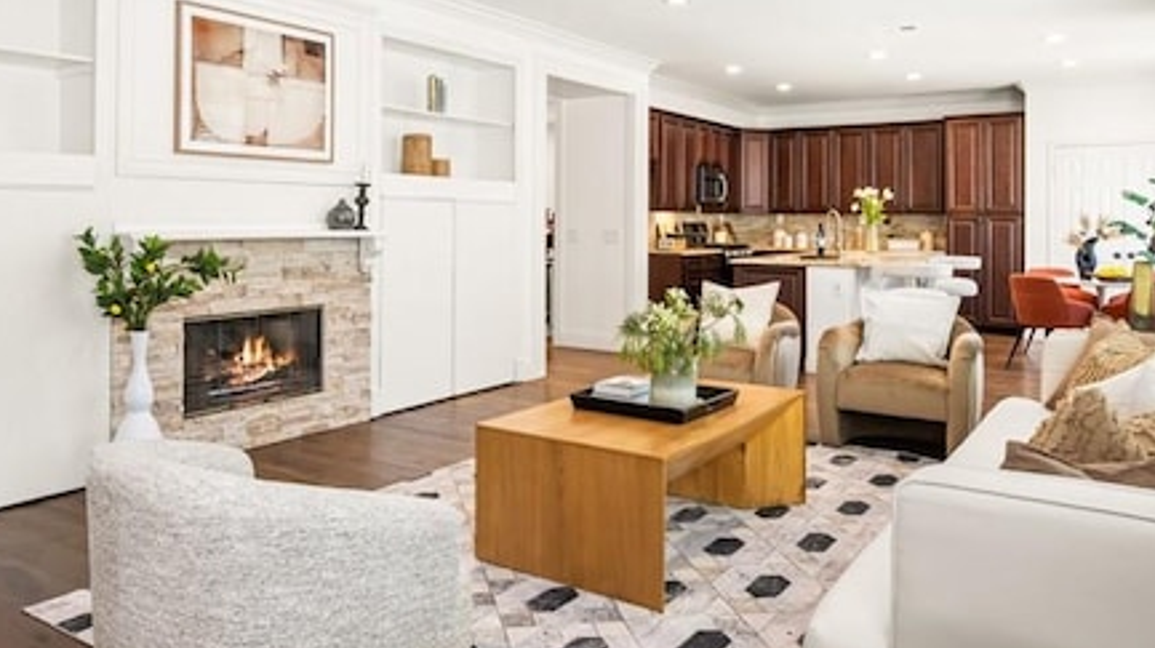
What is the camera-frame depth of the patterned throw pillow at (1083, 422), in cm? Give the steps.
Opposite edges: (1027, 442), (1125, 442)
Actual size parallel to the image plane ≈ 22.5 cm
Apparent size = 1125 − 1027 = 98 px
Focal length ≈ 920 px
Depth = focal length × actual size ÷ apparent size = 920 × 22.5 ÷ 98 = 211.2 cm
